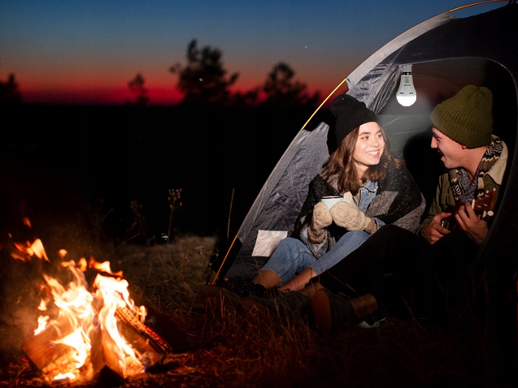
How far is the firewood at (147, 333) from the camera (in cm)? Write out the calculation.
Endpoints: (116, 309), (169, 352)
Physical size ≈ 35.8 cm
Size in the image = √((169 - 116)² + (352 - 309)²) = 68 px
Focal length ≈ 500 px
Depth = focal length · physical size / size in the image = 500 · 35.8 / 68 = 263.2 cm
